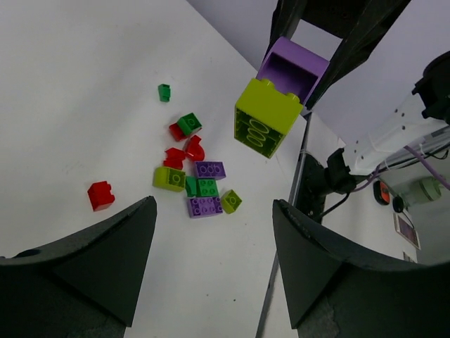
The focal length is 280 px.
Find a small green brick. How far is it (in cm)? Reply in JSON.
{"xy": [169, 179], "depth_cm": 45.0}
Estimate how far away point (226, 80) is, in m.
0.676
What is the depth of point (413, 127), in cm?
45.3
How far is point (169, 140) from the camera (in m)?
0.500
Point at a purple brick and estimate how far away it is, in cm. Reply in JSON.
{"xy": [202, 207], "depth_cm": 46.5}
